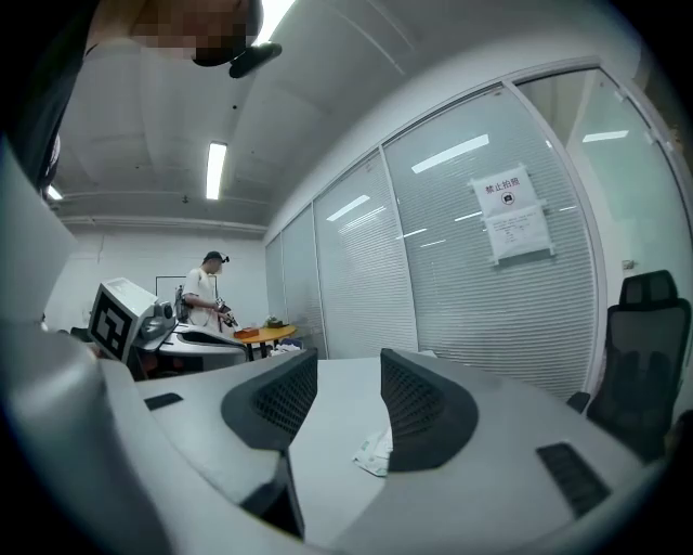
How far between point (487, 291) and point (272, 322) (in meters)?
2.76

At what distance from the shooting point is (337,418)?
47.1cm

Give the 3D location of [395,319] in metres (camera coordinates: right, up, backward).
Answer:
(0.364, -0.356, -1.208)

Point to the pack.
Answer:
[373,454]

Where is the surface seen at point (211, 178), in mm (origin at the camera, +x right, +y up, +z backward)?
(-2000, 1384, -1785)

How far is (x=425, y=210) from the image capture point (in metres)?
1.02

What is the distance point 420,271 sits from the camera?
41.83 inches

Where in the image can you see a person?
(201,292)

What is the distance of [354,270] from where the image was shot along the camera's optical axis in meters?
1.53

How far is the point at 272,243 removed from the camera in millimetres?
3400

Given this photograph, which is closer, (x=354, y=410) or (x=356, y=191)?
(x=354, y=410)

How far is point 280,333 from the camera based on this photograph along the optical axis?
2120 millimetres

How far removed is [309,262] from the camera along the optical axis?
216.6 centimetres

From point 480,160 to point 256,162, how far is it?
140.47 inches

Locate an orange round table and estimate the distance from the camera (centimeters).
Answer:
(266, 332), 217.9 centimeters

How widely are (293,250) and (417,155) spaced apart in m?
2.11

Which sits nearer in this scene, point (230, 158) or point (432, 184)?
point (432, 184)

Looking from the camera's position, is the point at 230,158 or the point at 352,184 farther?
the point at 230,158

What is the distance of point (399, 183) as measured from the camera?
45.34 inches

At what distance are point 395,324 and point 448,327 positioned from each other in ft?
1.31
